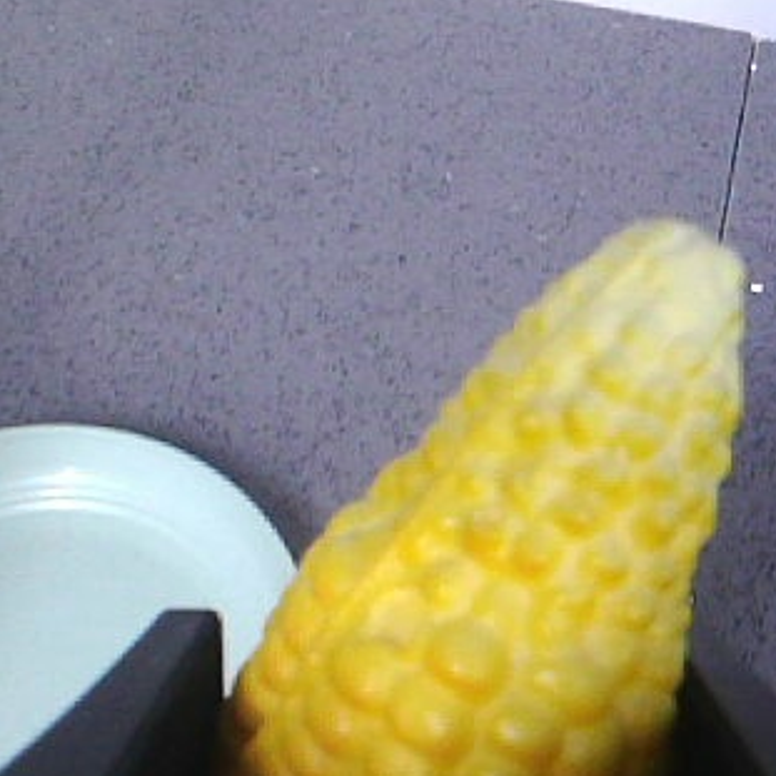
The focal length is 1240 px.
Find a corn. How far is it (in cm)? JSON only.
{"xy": [447, 719], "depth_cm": 9.4}
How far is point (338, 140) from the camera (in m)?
0.57
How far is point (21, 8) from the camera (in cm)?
61.9
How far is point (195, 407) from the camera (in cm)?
48.6
